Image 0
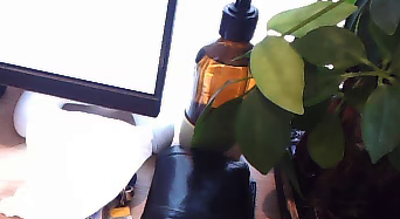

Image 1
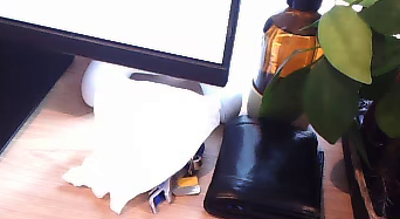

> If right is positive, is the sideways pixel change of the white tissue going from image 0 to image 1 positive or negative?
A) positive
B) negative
A)
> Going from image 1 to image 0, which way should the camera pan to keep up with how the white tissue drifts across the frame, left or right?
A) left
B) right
A)
